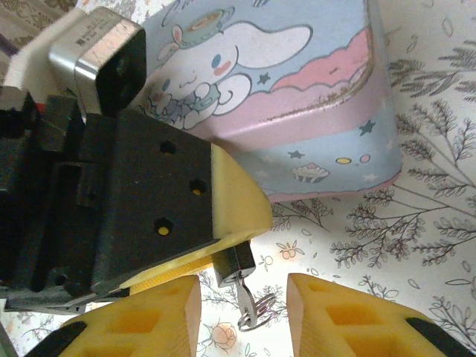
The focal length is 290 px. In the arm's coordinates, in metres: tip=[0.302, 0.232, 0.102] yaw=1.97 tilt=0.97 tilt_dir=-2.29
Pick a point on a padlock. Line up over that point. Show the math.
Padlock: pixel (238, 259)
Spot straight below the gripper: (328, 291)
Gap right in the image ≈ -0.011 m
Gap up in the image ≈ 0.011 m
Image right, in the arm's axes = (cos(yaw), sin(yaw)) = (cos(1.97), sin(1.97)) = (-0.389, 0.921)
Image up, in the arm's axes = (-sin(yaw), cos(yaw)) = (-0.921, -0.389)
Move = gap right × image right + gap up × image up = -0.011 × (-0.389, 0.921) + 0.011 × (-0.921, -0.389) = (-0.006, -0.014) m
New position = tip + move = (0.302, 0.232) + (-0.006, -0.014) = (0.296, 0.218) m
Distance to move = √((-0.006)² + (-0.014)²) = 0.015 m
Lined up before the move (within 0.02 m)? 0.015 < 0.02, so yes
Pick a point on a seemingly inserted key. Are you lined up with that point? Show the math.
Seemingly inserted key: pixel (251, 304)
Spot straight below the gripper: (328, 291)
Gap right in the image ≈ -0.013 m
Gap up in the image ≈ -0.005 m
Image right, in the arm's axes = (cos(yaw), sin(yaw)) = (cos(1.97), sin(1.97)) = (-0.389, 0.921)
Image up, in the arm's axes = (-sin(yaw), cos(yaw)) = (-0.921, -0.389)
Move = gap right × image right + gap up × image up = -0.013 × (-0.389, 0.921) + (-0.005) × (-0.921, -0.389) = (0.010, -0.010) m
New position = tip + move = (0.302, 0.232) + (0.010, -0.010) = (0.312, 0.222) m
Distance to move = √(0.010² + (-0.010)²) = 0.014 m
Lined up (within 0.02 m)? 0.014 < 0.02, so yes
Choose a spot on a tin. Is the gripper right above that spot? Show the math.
Tin: pixel (297, 97)
Spot straight below the gripper: (328, 291)
Gap right in the image ≈ 0.027 m (as if seen from straight overhead; perspective puts the point's pixel left of the landing spot)
Gap up in the image ≈ 0.060 m
Image right, in the arm's axes = (cos(yaw), sin(yaw)) = (cos(1.97), sin(1.97)) = (-0.389, 0.921)
Image up, in the arm's axes = (-sin(yaw), cos(yaw)) = (-0.921, -0.389)
Move = gap right × image right + gap up × image up = 0.027 × (-0.389, 0.921) + 0.060 × (-0.921, -0.389) = (-0.066, 0.002) m
New position = tip + move = (0.302, 0.232) + (-0.066, 0.002) = (0.236, 0.234) m
Distance to move = √((-0.066)² + 0.002²) = 0.066 m
Lined up (within 0.02 m)? 0.066 ≥ 0.02, so no
